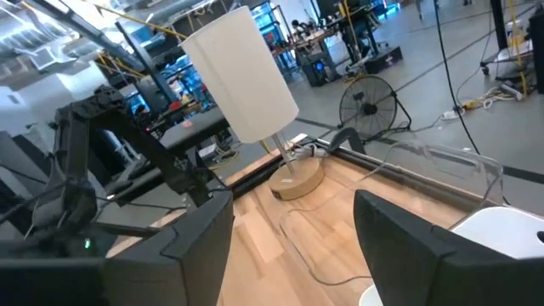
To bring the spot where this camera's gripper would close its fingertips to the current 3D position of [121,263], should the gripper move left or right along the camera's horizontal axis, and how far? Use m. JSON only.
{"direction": "left", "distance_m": 0.031}

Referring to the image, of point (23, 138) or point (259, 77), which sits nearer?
point (259, 77)

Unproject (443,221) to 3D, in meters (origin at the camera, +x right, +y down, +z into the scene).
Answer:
(0.259, 0.099, 0.409)

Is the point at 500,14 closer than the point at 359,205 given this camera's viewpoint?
No

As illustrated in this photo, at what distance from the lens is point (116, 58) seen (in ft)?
14.93

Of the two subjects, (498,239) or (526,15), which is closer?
(498,239)

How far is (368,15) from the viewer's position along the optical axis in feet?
14.46

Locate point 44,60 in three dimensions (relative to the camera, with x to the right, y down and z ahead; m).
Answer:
(-3.575, -1.498, 4.338)

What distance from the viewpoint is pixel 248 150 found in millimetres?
3948

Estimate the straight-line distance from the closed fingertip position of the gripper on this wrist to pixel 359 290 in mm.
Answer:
333

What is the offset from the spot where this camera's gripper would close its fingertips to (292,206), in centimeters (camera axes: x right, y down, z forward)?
(4.1, 9.9, 51.8)

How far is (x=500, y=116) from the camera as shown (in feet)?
6.53

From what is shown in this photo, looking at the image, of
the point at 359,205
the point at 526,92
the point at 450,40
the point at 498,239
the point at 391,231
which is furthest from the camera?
the point at 450,40

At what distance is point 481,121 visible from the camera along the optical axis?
2038mm

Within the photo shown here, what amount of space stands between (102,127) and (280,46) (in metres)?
4.73

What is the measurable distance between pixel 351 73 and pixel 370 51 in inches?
18.31

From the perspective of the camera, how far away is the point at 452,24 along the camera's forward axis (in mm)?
4435

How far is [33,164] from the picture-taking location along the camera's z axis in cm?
425.3

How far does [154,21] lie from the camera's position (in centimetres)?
456.8

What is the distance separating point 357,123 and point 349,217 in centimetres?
207.9

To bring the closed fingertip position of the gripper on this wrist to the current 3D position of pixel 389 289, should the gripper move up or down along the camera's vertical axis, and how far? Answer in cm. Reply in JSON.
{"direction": "down", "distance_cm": 2.1}

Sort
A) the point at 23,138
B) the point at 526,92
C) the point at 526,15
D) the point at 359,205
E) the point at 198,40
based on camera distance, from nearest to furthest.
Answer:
the point at 359,205
the point at 198,40
the point at 526,92
the point at 526,15
the point at 23,138

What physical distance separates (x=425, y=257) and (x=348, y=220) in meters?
0.46

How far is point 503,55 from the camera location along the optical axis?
7.734 ft

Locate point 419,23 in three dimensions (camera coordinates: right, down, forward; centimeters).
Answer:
(269.6, -237.5, 492.9)

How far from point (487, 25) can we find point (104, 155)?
18.647ft

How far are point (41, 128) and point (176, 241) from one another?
19.371ft
